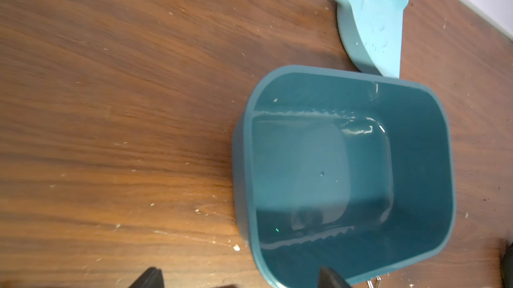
Prompt: If an object sitting exactly at the photo's centre swapped places with the dark teal storage box at pixel column 344, row 181, which way would that object move, left or right?
Response: right

Prompt: Sorting detections by x descending, would the dark teal storage box at pixel column 344, row 181 come before or after an object sitting exactly at the image centre?
Response: before

